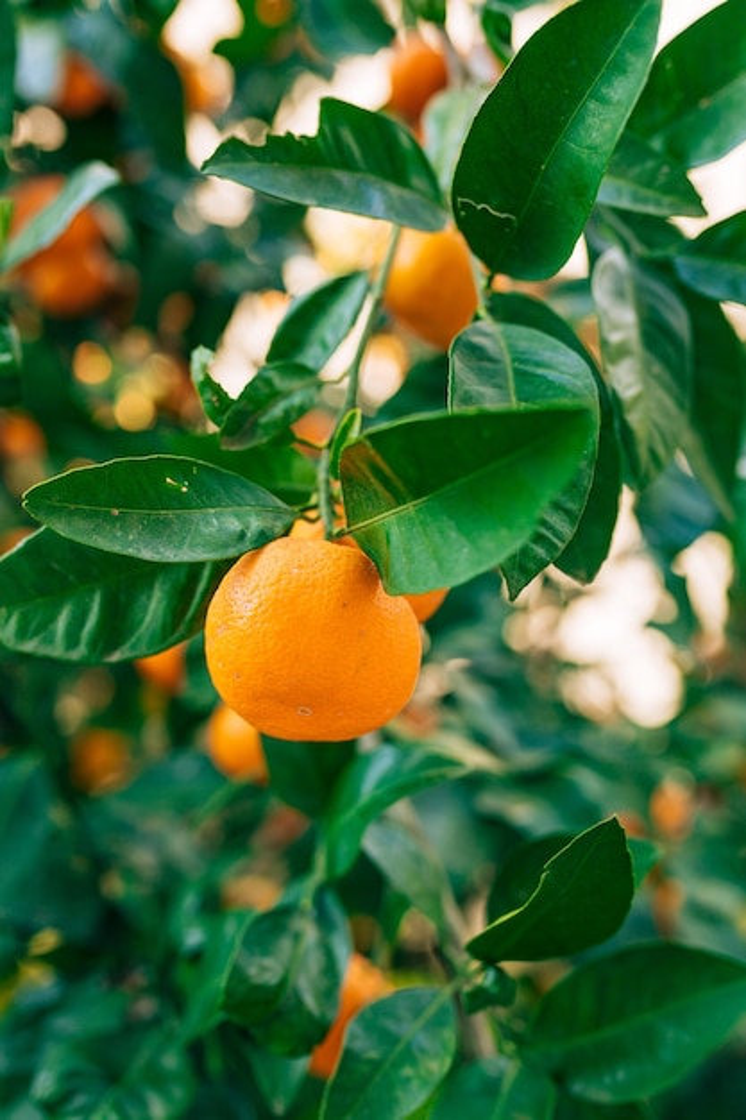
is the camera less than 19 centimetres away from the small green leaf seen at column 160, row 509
no
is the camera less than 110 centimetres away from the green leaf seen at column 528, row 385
yes
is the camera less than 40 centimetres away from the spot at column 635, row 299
no
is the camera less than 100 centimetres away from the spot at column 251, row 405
yes
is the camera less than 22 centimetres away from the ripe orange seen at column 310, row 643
no
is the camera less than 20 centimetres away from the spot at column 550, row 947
no
